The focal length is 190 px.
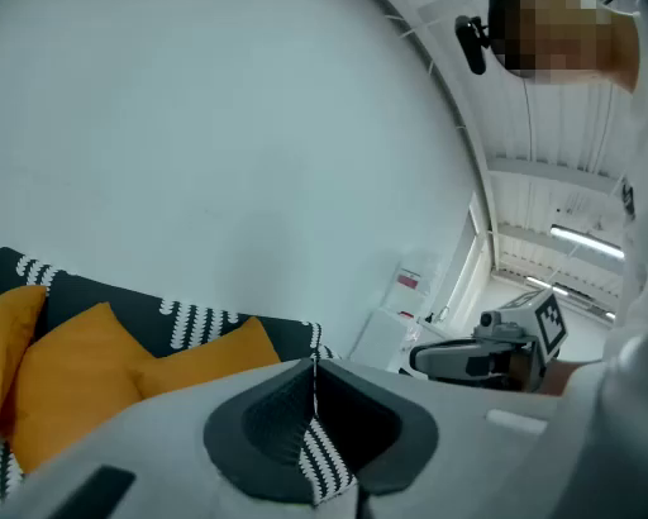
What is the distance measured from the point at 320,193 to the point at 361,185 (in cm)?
27.2

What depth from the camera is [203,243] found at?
0.637 metres

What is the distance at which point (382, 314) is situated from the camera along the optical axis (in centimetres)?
128.3

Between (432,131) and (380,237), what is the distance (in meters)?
1.047

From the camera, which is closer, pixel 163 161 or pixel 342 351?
pixel 163 161

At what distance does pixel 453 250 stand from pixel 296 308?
6.726 ft

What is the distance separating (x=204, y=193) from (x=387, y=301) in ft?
4.303

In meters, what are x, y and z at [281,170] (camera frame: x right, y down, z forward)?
(-0.172, -0.371, 0.741)

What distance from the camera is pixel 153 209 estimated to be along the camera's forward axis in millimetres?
506

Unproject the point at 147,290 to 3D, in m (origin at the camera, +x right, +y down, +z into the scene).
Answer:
(-0.653, 0.110, 0.543)

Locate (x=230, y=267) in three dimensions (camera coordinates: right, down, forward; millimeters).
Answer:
(-377, 31, 723)

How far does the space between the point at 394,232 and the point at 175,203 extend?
1.236 meters

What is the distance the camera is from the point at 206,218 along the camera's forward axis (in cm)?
62.4

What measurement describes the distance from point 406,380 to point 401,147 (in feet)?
4.595

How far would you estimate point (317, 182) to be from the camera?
852mm

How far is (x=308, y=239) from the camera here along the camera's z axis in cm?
90.3

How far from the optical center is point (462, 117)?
135.2cm

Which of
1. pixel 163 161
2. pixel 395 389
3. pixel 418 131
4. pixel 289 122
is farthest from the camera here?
pixel 418 131

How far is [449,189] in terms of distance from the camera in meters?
1.665

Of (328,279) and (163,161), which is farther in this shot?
(328,279)

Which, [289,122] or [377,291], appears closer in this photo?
[289,122]

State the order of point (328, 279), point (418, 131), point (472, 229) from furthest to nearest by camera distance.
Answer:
point (472, 229), point (418, 131), point (328, 279)

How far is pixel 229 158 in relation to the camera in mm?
615
